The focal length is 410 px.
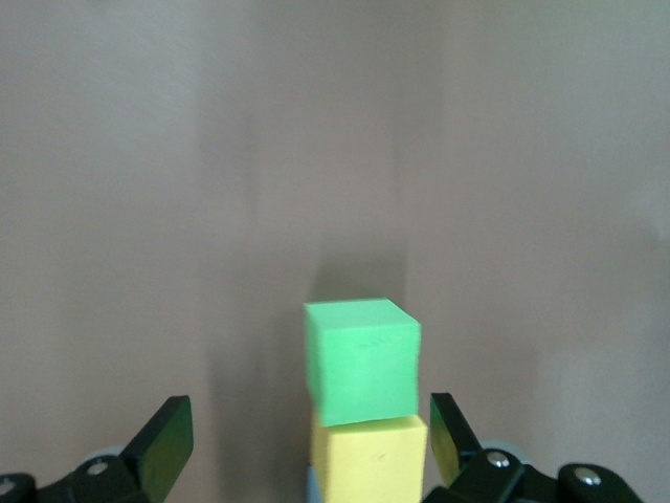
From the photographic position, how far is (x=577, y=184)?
1.049ft

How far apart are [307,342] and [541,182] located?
0.216m

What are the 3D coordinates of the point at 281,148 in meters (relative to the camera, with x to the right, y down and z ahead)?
(-0.037, -0.069, 0.267)

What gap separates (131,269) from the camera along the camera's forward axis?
10.10 inches

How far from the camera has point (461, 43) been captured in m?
0.283

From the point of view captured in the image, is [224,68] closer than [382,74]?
Yes

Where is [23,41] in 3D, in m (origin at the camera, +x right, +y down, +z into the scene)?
(-0.178, -0.120, 0.228)

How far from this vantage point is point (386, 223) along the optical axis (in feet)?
0.954

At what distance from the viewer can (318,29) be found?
261 millimetres

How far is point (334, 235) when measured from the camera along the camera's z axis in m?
0.283

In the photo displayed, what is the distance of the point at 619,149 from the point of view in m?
0.323

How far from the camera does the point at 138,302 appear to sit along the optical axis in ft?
0.852

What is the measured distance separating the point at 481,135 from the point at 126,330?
0.918ft

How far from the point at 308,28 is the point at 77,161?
16.5cm

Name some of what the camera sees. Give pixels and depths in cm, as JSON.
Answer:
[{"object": "green cube", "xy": [361, 356], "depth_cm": 23.0}]

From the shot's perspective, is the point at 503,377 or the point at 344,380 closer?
the point at 344,380

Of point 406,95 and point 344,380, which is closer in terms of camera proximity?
point 344,380

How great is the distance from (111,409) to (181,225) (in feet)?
0.425
